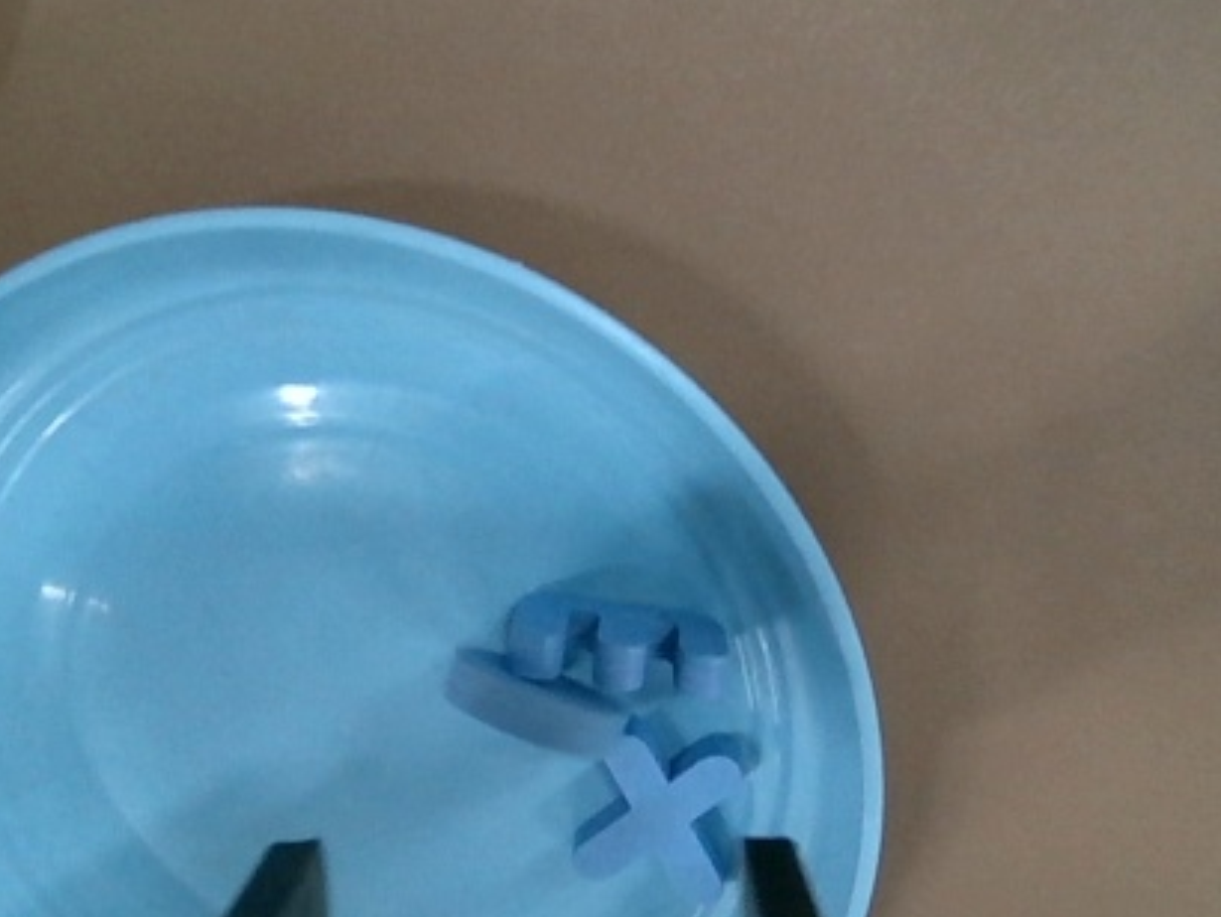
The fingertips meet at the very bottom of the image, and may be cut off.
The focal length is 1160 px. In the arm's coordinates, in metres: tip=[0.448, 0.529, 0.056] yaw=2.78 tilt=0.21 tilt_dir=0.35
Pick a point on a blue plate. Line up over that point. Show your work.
Blue plate: pixel (162, 534)
Where the gripper would land: (588, 725)
Error right in the picture: about -0.083 m
Error up in the picture: about 0.033 m
Picture right, in the arm's axes = (cos(yaw), sin(yaw)) = (cos(2.78), sin(2.78)) = (-0.935, 0.354)
Picture up, in the arm's axes = (-sin(yaw), cos(yaw)) = (-0.354, -0.935)
Move = error right * picture right + error up * picture up = -0.083 * (-0.935, 0.354) + 0.033 * (-0.354, -0.935) = (0.066, -0.060) m
New position = tip + move = (0.448, 0.529) + (0.066, -0.060) = (0.514, 0.469) m
Length of the move = sqrt(0.066^2 + (-0.060)^2) = 0.089 m
Lined up before the move (within 0.02 m)? 0.089 >= 0.02, so no
